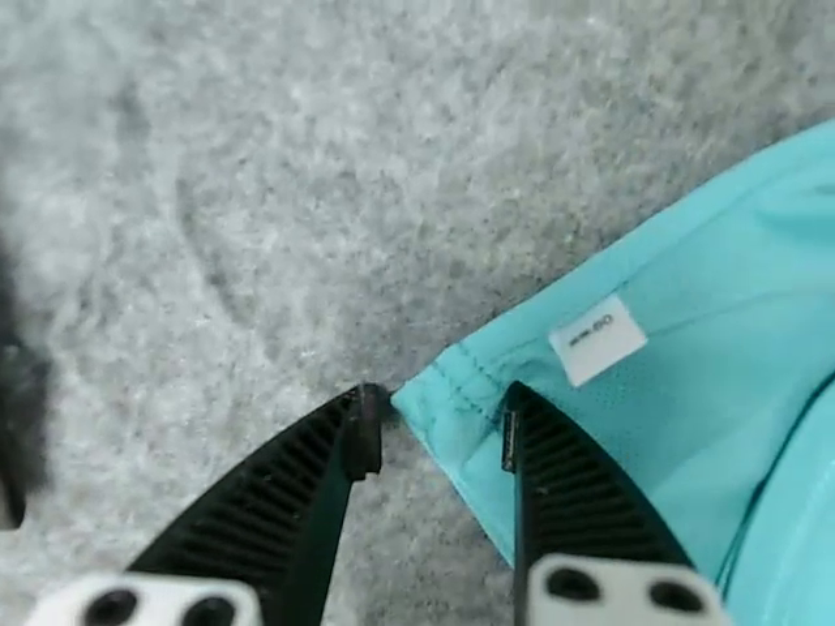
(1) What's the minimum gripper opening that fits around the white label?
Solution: roughly 1.6cm
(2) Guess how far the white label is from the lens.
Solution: 12.2cm or so.
